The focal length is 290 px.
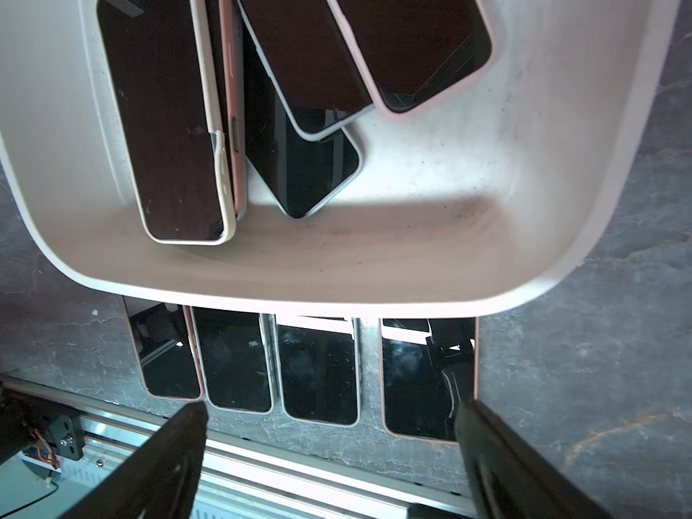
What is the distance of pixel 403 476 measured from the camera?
0.958 ft

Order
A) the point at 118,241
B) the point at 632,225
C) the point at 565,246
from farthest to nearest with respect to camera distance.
the point at 118,241 → the point at 632,225 → the point at 565,246

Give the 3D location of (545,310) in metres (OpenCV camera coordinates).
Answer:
(0.143, 0.034, 0.220)

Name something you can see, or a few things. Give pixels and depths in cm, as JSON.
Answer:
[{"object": "white-cased phone", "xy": [170, 116], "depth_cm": 18.2}]

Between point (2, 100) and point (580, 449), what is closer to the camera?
point (2, 100)

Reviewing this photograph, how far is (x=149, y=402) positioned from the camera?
1.080ft

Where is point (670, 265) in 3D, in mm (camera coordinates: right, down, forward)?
(207, 4, 200)

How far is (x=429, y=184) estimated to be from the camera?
21.1cm

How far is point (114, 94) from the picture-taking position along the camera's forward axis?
7.40 inches

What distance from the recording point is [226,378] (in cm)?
28.2

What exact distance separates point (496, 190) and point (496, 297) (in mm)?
87

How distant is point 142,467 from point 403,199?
19.6 cm

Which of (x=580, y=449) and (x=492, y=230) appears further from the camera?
(x=580, y=449)

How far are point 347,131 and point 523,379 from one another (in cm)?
22.2

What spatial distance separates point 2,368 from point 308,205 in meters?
0.501

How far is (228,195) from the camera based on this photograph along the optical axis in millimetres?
193

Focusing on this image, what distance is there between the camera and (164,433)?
0.076 metres

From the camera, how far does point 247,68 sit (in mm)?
205
